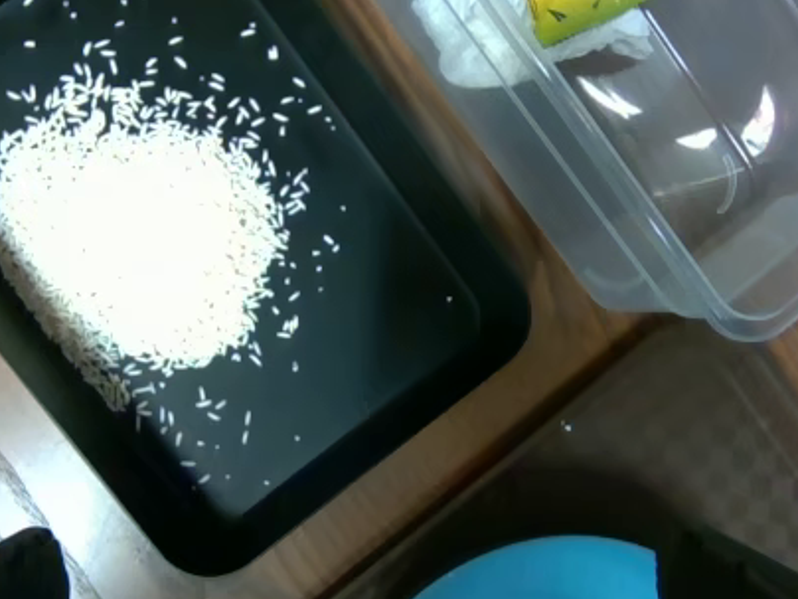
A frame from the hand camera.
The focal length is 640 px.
Q: lateral offset of the yellow-green wrapper from the end effector's fingertips.

right 89 millimeters

is the black tray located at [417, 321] more right than the gripper fingers
Yes or no?

yes

What advance is still needed to bring the fingertips level with the black tray?

around 209 millimeters

What is the forward (approach-axis) distance from the jaw tips to the yellow-green wrapper?

around 238 millimeters

Report the yellow-green wrapper's offset above or below the gripper's aim line in the gripper frame.

up 78 millimeters

